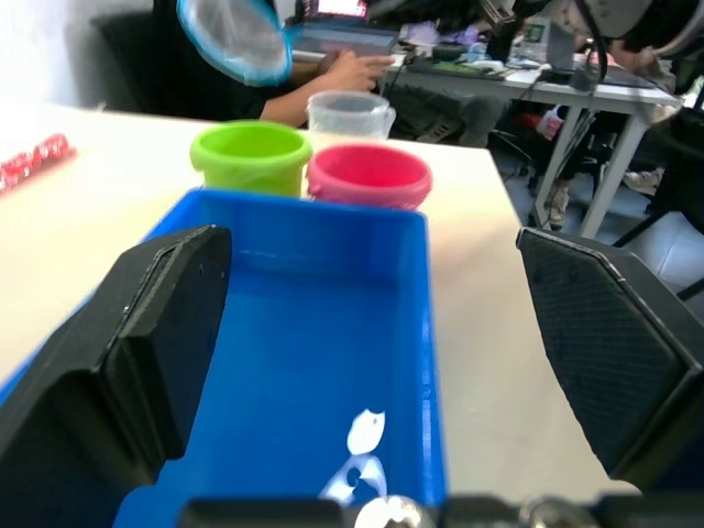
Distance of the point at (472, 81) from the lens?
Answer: 43.6 inches
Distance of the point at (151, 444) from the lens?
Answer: 2.6 inches
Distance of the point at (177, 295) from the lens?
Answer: 2.6 inches
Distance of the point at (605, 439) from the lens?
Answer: 2.7 inches
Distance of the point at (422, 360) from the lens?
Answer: 8.5 inches
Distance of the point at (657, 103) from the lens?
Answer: 41.6 inches
